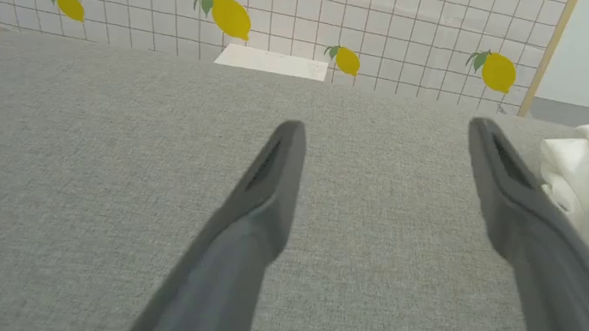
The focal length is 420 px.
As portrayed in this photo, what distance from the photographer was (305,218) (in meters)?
0.253

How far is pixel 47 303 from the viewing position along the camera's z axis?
0.208 metres

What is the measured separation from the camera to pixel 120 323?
202 millimetres

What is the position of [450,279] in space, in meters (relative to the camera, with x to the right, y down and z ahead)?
(0.084, 0.063, 0.227)

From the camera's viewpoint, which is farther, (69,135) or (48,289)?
(69,135)

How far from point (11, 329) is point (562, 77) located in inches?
46.02

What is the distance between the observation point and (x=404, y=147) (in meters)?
0.320

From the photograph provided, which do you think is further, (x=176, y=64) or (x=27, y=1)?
(x=27, y=1)

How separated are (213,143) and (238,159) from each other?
0.024 metres

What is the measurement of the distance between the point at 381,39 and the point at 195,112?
616 millimetres

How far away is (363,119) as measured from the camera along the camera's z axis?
35.2 centimetres

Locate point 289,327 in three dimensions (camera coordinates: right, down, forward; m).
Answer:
(-0.001, 0.073, 0.204)

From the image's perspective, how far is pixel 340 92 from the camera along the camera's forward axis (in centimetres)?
39.0

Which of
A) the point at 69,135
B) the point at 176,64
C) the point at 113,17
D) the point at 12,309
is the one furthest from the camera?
the point at 113,17

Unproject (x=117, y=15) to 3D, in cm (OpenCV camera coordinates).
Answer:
(-37.5, -32.0, 92.5)

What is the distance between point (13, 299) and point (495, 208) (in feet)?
0.690

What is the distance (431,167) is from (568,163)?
0.094 m

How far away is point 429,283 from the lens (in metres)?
0.225

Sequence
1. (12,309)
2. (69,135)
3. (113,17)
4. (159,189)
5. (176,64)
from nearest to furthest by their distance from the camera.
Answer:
(12,309) < (159,189) < (69,135) < (176,64) < (113,17)

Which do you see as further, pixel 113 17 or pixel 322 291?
pixel 113 17

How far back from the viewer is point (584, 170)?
0.248 metres

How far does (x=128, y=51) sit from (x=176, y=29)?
1.782ft

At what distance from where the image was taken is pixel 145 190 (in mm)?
262
